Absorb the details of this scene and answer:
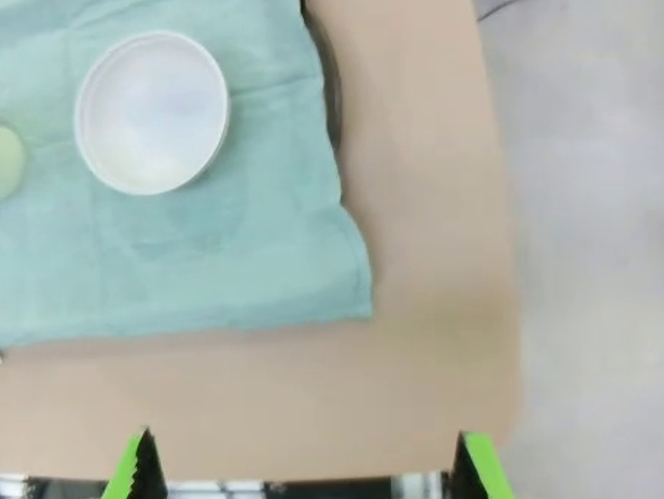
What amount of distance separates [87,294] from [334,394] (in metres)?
0.218

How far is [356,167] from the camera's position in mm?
387

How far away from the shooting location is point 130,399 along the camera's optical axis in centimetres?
42.7

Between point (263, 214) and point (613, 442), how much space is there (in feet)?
4.349

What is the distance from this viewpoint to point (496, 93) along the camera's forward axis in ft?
4.049

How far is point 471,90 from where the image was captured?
0.371 meters

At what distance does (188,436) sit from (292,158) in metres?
0.246

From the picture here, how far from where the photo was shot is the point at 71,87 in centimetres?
39.7

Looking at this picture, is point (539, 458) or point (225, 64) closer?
point (225, 64)

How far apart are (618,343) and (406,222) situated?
113.8 centimetres

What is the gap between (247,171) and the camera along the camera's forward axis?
390 millimetres

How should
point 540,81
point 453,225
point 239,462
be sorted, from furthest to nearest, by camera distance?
point 540,81 > point 239,462 > point 453,225

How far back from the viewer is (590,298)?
1.250 meters

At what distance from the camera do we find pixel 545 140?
4.034 ft

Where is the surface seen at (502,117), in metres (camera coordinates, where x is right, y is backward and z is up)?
(0.415, -1.240, 0.326)

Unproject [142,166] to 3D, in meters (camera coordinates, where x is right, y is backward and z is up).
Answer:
(-0.135, -0.366, 0.062)

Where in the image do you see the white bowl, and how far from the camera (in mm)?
[154, 112], 384 mm

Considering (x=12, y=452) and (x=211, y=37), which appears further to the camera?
(x=12, y=452)
